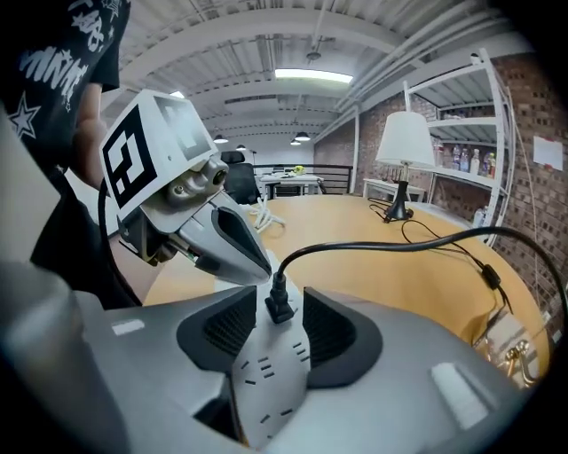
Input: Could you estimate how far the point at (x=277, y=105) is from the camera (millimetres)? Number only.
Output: 2582
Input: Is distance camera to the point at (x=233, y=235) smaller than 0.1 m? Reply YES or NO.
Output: NO
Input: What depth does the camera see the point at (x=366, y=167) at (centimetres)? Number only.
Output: 242
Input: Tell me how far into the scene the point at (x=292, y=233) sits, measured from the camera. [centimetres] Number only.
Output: 31
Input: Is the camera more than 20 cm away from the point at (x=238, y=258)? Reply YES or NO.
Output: NO
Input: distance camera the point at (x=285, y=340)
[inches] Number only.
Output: 4
